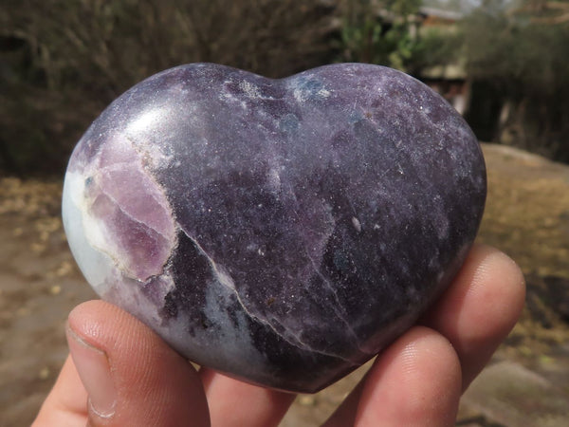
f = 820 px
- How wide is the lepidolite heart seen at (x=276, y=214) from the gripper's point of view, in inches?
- Somewhere near 3.0 in.
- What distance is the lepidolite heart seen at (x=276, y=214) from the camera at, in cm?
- About 14.8 cm.
